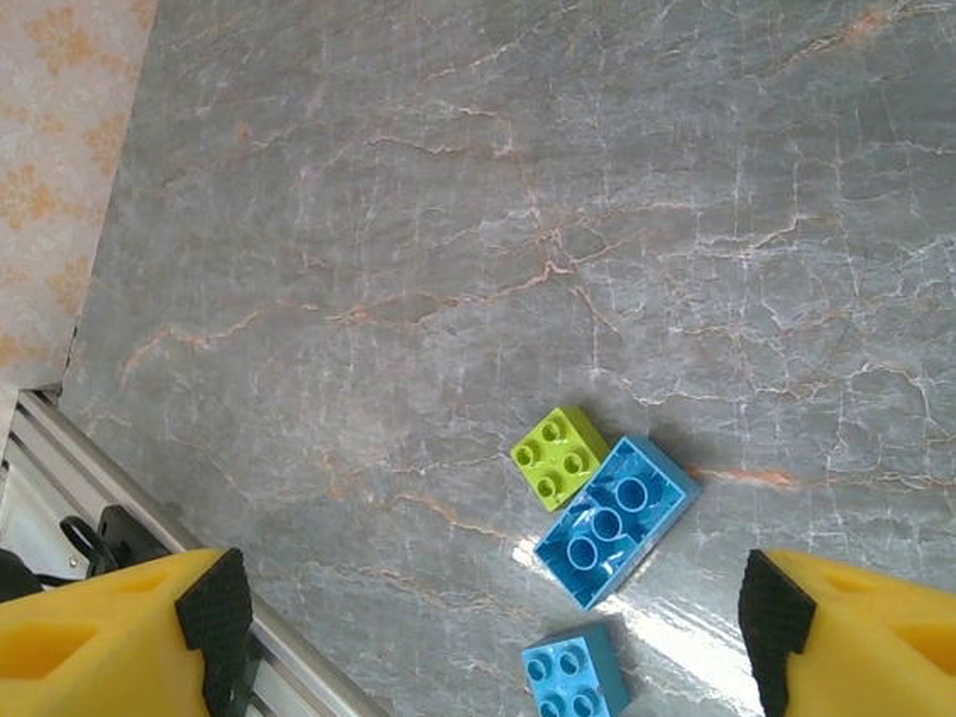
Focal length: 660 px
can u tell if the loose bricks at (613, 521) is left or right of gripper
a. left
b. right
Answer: b. right
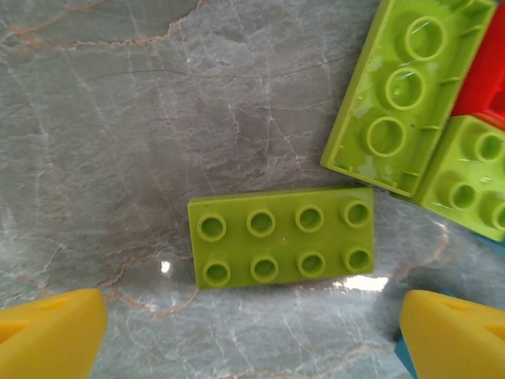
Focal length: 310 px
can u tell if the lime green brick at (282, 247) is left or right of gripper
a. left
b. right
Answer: b. right
